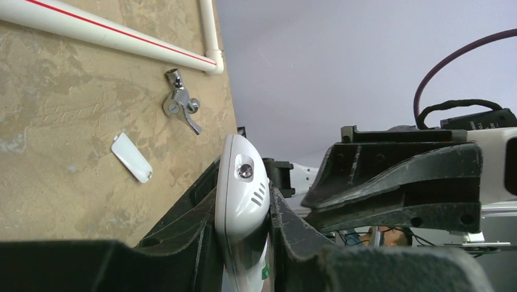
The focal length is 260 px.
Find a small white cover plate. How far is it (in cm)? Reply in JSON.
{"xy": [130, 157], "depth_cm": 28.7}
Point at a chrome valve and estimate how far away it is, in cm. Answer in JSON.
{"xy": [178, 106], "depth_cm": 36.3}
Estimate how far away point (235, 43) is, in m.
0.722
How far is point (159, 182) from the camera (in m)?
0.341
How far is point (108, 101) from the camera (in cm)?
26.7
